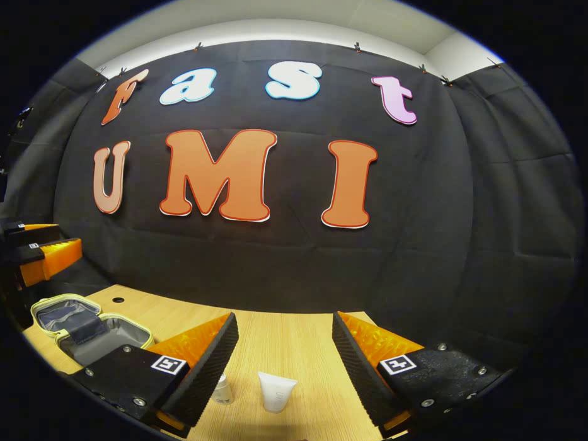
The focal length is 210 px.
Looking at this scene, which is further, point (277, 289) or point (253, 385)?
point (277, 289)

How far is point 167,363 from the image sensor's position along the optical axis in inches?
2.15

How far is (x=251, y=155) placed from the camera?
1.888ft

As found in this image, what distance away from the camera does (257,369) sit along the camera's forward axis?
14.36 inches

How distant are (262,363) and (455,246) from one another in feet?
2.843

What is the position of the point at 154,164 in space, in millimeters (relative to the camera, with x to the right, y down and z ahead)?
(-455, -227, 557)

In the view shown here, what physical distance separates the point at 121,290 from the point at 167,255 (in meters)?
0.338

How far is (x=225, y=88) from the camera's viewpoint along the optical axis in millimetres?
551

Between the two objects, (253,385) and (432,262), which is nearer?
(253,385)

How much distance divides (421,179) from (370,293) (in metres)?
0.504

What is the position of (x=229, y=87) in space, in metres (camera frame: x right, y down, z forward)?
(-0.204, -0.529, 0.551)

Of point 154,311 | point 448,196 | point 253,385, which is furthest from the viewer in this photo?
point 448,196

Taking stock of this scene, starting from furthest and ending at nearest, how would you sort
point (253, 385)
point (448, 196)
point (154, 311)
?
1. point (448, 196)
2. point (154, 311)
3. point (253, 385)

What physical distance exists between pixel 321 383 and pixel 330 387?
0.078 ft

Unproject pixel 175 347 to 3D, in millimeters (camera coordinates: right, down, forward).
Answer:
(-62, 75, 76)

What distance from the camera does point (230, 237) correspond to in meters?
0.608

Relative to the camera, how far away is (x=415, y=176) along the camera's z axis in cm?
63.8

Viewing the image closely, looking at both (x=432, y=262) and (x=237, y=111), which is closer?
(x=237, y=111)

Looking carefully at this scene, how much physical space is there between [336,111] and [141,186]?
0.701 meters

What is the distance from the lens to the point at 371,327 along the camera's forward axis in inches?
4.26

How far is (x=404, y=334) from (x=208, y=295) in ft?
2.894

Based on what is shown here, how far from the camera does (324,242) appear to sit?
63.5cm

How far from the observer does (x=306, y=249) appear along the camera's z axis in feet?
2.076
